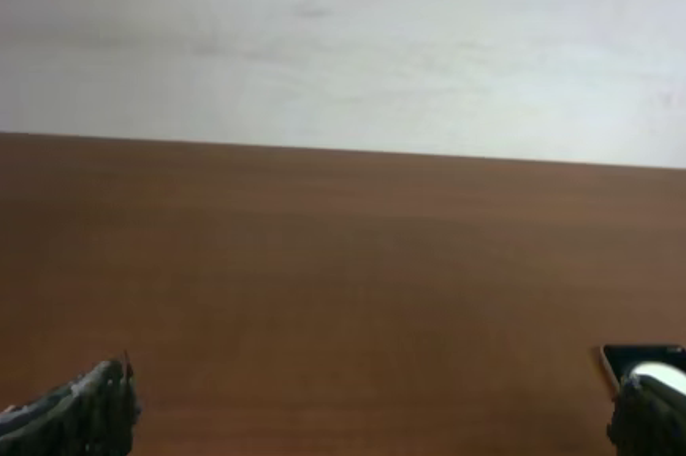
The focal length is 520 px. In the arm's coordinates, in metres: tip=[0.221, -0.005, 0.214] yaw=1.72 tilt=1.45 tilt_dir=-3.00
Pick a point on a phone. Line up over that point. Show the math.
Phone: pixel (653, 360)
Spot straight below the gripper: below the image
Gap right in the image ≈ 0.224 m
Gap up in the image ≈ 0.213 m
Image right, in the arm's axes = (cos(yaw), sin(yaw)) = (cos(1.72), sin(1.72)) = (-0.149, 0.989)
Image up, in the arm's axes = (-sin(yaw), cos(yaw)) = (-0.989, -0.149)
Move = gap right × image right + gap up × image up = 0.224 × (-0.149, 0.989) + 0.213 × (-0.989, -0.149) = (-0.244, 0.190) m
New position = tip + move = (0.221, -0.005) + (-0.244, 0.190) = (-0.023, 0.185) m
Distance to move = √((-0.244)² + 0.190²) = 0.309 m
Lined up already (within 0.02 m)? 0.309 ≥ 0.02, so no
